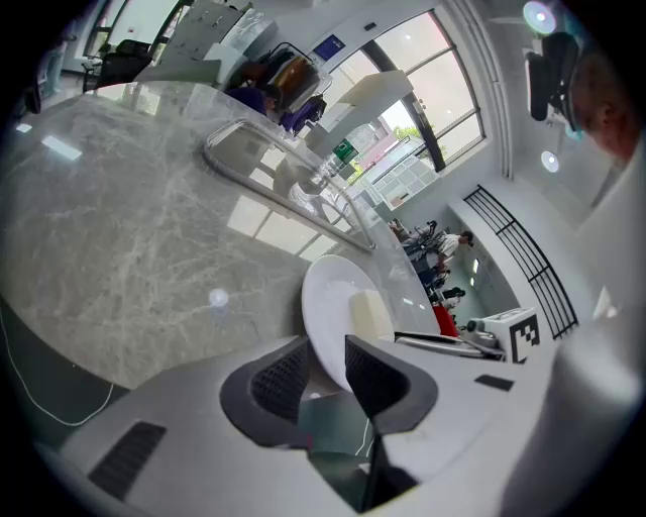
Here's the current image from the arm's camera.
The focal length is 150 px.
Input: From where this photo was taken, how far away is the food seen at <370, 316>, in centimetres? Digits only.
Output: 15.2
Input: From where this photo was taken, how far away is the plate seen at <325, 304>, in centimetres? Digits only.
Output: 13.9
Input: From where this photo was taken, how far away is the spot at <410, 167>, in centimetres? Digits only.
Output: 268.5
Input: From where this photo was taken, how far away is the spot at <192, 302>, in centimetres? Digits only.
Output: 6.9
Input: From where this photo was taken, how far away is the spot at <352, 124>, in centimetres? Digits only.
Output: 130.8
